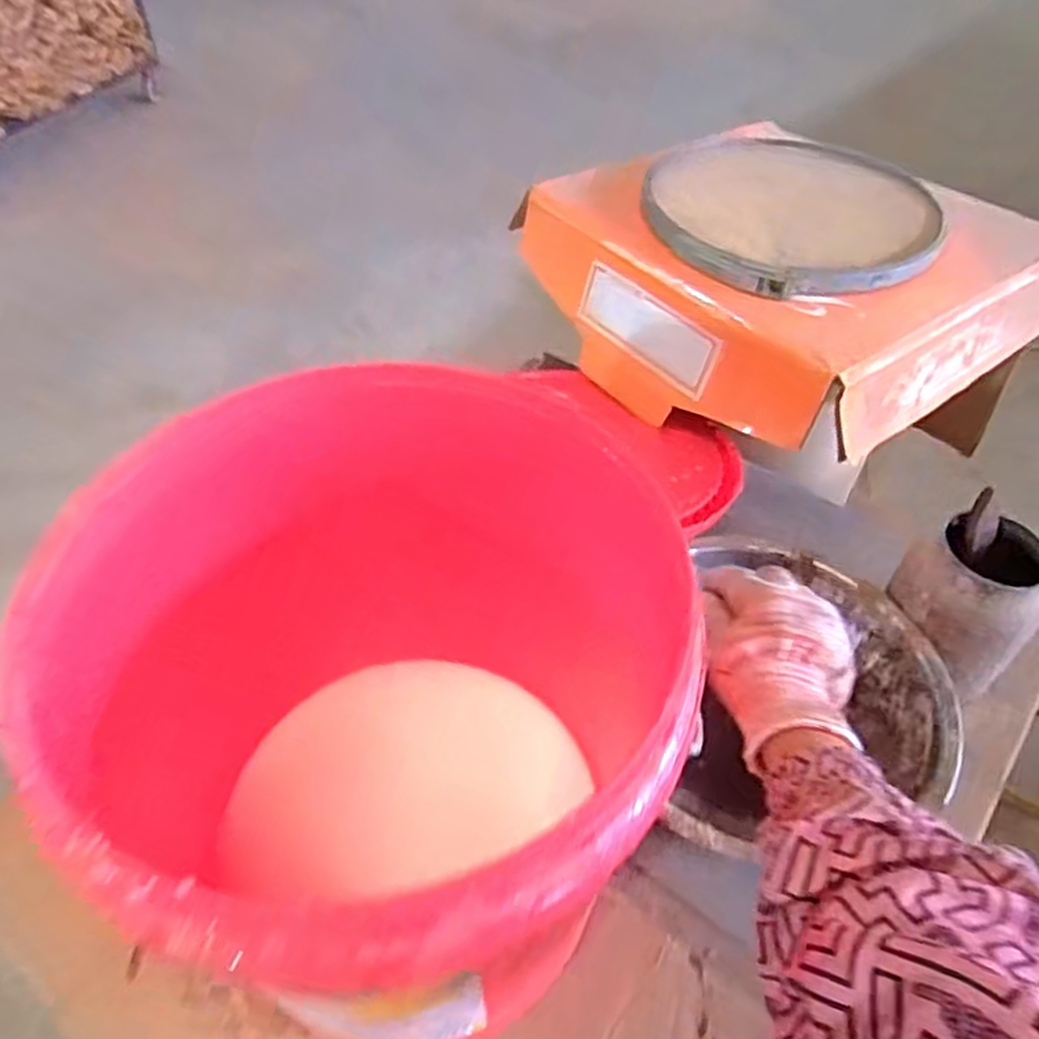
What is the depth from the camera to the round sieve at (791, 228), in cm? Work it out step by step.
Edges: (642, 212), (944, 226)
Actual size across the line of sight ≈ 32.2 cm
Size in pixels = √((944 − 642)² + (226 − 212)²) = 302 px
Focal length ≈ 800 px
Depth = focal length × actual size ÷ size in pixels = 800 × 32.2 ÷ 302 = 85.3 cm
